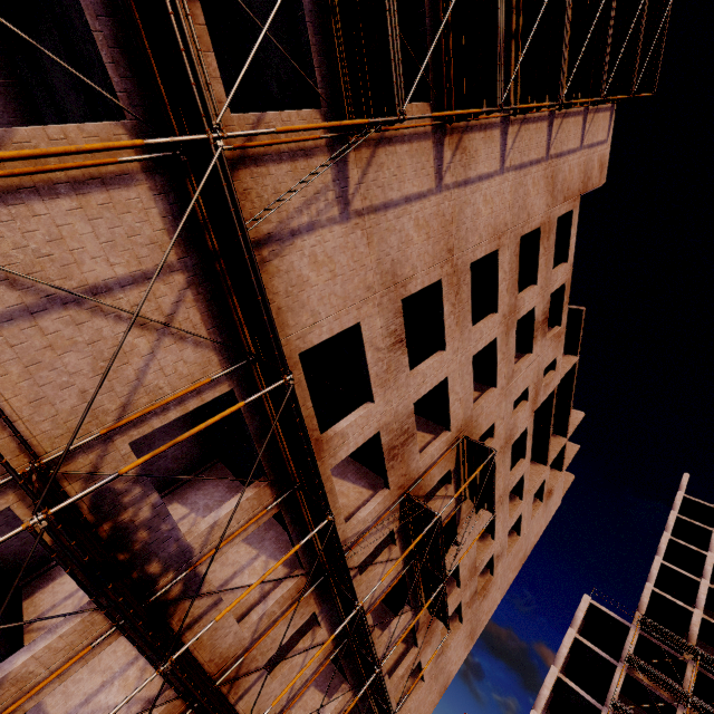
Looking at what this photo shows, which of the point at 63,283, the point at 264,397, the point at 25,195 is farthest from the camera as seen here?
the point at 264,397

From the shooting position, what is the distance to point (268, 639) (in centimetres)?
1075

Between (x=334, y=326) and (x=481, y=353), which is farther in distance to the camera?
(x=481, y=353)

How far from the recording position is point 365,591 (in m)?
13.9

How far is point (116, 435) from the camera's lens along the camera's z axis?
661cm

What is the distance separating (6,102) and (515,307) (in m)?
21.5

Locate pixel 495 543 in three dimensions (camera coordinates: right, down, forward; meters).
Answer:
(9.19, 12.36, 23.61)

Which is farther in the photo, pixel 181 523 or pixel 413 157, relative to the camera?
pixel 181 523

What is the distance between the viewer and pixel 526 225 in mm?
15758

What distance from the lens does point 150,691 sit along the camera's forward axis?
9.45 meters

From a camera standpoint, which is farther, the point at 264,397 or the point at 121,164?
the point at 264,397

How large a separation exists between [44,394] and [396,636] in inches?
708

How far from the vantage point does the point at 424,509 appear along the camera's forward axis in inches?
525

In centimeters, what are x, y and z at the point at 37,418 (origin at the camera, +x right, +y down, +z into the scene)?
(-516, 100, 577)

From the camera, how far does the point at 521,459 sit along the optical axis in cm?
2380

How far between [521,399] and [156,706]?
69.9 ft

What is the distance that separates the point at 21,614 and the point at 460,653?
80.5 feet

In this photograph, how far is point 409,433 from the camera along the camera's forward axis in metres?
13.4

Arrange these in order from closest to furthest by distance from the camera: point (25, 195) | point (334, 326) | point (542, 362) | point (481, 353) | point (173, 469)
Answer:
point (25, 195) < point (334, 326) < point (173, 469) < point (481, 353) < point (542, 362)

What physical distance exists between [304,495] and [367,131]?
9416 mm

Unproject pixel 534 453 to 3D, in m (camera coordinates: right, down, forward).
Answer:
(14.24, 7.72, 28.56)

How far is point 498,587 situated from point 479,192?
27.4m

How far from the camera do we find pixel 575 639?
3381cm
